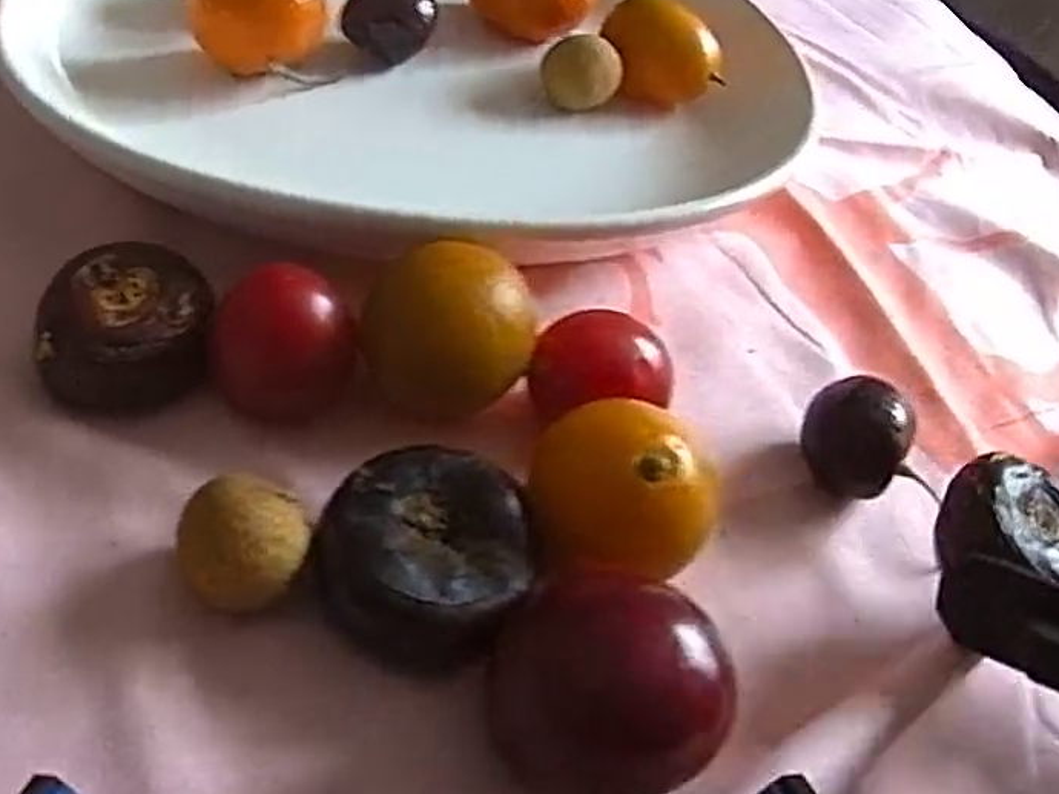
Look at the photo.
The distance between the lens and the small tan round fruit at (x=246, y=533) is 15.7 centimetres.
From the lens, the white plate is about 25.0 centimetres away.
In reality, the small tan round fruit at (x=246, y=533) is 2.2 centimetres wide.
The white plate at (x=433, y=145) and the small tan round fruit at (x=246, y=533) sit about 14.7 centimetres from each other.
